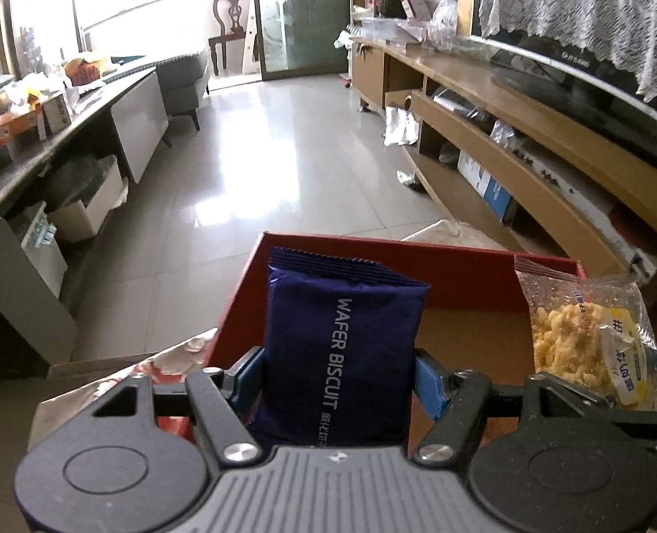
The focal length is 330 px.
Input: Of the open red box located at (x=407, y=246) and the waffle packet located at (x=585, y=338), which is a longer way from the camera?
(A) the open red box (B) the waffle packet
Output: (A)
Input: Is the camera more than 0.07 meters away from the dark blue wafer biscuit packet located at (x=342, y=346)?
(A) No (B) Yes
Output: (B)
Input: What is the distance between the camera and the grey cabinet located at (x=139, y=110)?
(A) 1.37 meters (B) 0.59 meters (C) 2.07 meters (D) 0.90 meters
Output: (D)
Input: Camera distance of the patterned cloth located at (x=166, y=369)?
(A) 0.51 meters (B) 1.05 meters (C) 2.15 meters (D) 0.25 meters
Output: (D)
Input: Checking: how far is the spot at pixel (x=166, y=67) from my camera right now?
(A) 0.55 meters (B) 4.75 meters (C) 1.13 meters (D) 2.31 meters
Output: (C)
Input: What's the depth of the spot at pixel (x=349, y=33) in this frame?
(A) 1.44 meters (B) 0.81 meters (C) 0.46 meters (D) 0.26 meters
Output: (A)
Input: Using depth, how far is the waffle packet located at (x=585, y=338) from the open red box located at (x=407, y=246)?
(A) 0.05 meters (B) 0.25 meters (C) 0.15 meters (D) 0.09 meters
Output: (C)
Input: Does the spot at pixel (x=396, y=219) fall at a range of less than 0.4 meters from the camera?
(A) Yes (B) No
Output: (B)
